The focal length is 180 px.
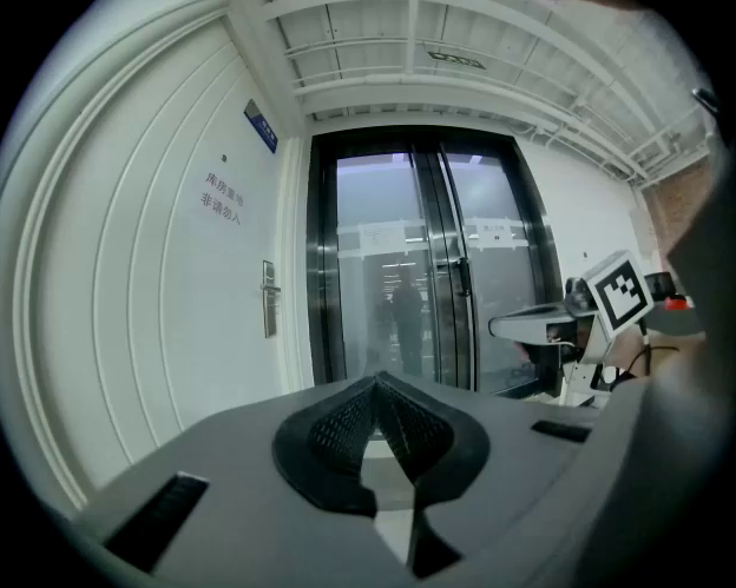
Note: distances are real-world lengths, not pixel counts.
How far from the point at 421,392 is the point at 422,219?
1.303 meters

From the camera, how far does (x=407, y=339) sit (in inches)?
46.32

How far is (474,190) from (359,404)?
1637 mm

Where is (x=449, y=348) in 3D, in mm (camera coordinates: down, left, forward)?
(375, -559, 1124)

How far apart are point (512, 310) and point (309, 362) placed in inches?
57.88

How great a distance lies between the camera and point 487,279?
1129 millimetres

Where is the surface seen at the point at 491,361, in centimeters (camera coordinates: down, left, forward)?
(49.9, -89.6, 109.9)

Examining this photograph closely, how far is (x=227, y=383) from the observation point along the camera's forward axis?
1.459 feet

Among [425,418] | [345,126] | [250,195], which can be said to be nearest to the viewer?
[425,418]

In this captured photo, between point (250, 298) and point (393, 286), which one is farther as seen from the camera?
point (393, 286)

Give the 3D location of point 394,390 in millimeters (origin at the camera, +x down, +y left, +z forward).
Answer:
(51, -14, 87)

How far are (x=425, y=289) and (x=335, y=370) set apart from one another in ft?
2.754

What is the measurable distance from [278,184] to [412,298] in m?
1.058

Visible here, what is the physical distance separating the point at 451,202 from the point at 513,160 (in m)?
0.968

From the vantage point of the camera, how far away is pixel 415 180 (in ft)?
3.928

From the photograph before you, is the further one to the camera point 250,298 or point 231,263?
point 250,298

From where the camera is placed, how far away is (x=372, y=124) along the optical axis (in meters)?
1.102

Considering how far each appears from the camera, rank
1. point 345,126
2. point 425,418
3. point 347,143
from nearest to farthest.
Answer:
point 425,418 → point 345,126 → point 347,143

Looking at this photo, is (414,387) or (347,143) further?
(347,143)

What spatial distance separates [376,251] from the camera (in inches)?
47.24

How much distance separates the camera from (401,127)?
1122 millimetres

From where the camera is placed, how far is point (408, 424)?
0.249ft

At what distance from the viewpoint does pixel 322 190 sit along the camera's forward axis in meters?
1.215
